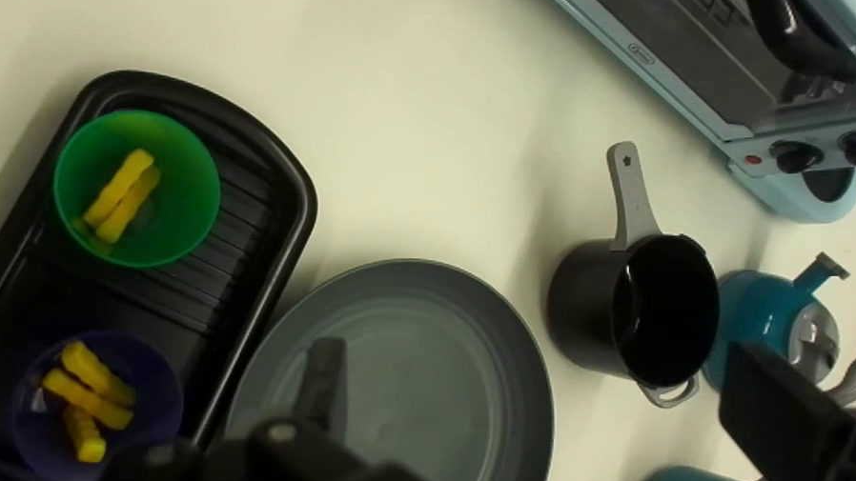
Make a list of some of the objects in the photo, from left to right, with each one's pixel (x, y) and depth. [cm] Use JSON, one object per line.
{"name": "yellow food piece", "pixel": [76, 357], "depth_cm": 37.8}
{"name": "yellow food piece", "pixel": [90, 447], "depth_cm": 36.2}
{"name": "yellow food piece", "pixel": [111, 230], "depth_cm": 39.0}
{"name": "yellow food piece", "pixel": [115, 417], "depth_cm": 39.0}
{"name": "yellow food piece", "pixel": [137, 161], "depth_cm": 38.8}
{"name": "green bowl", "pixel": [184, 207], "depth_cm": 39.0}
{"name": "black pot", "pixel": [642, 305], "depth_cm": 58.4}

